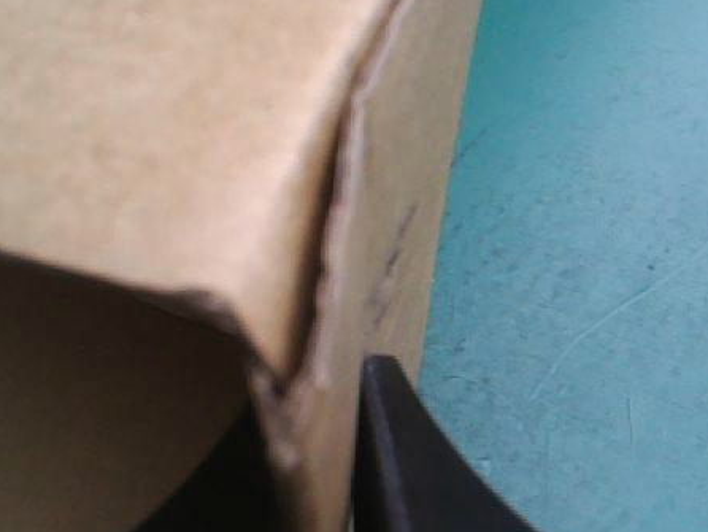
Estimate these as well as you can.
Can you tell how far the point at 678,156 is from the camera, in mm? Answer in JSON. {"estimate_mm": 303}
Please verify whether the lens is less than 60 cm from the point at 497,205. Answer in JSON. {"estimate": true}
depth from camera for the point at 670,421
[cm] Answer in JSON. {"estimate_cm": 25}
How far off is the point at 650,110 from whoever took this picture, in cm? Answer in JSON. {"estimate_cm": 32}
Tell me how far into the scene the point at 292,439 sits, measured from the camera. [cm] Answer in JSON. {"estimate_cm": 7}
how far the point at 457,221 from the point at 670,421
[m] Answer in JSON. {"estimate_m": 0.09}
